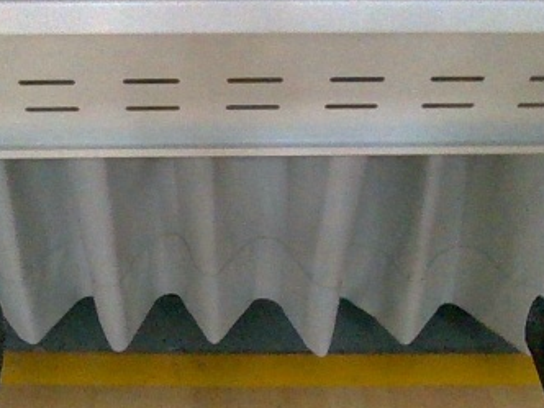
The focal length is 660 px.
<question>What depth would a depth sensor at the camera report for the spot at pixel <341, 344>? Report lengths in centimeters. Tell me briefly.</question>
<answer>It's about 85.0 centimeters away.</answer>
<question>Looking at this photo, what's the depth of the spot at pixel <223, 377>? Report lengths in centimeters. Tell me briefly.</question>
<answer>Estimated at 80.1 centimeters.</answer>
<question>Distance to the spot at pixel <346, 318> exceeds distance to the spot at pixel <104, 100> by how much? Report lengths in centimeters. Tell me briefly.</question>
<answer>Roughly 35.4 centimeters farther from the camera.</answer>
<question>Please estimate how far the spot at pixel <346, 318> lies from the spot at pixel <441, 212>. Report lengths in centimeters. Tell me briefly.</question>
<answer>About 19.2 centimeters, straight-line.</answer>
<question>depth of the spot at pixel <441, 212>
Report lengths in centimeters. Tell me briefly.</question>
<answer>I'd estimate 76.9 centimeters.</answer>
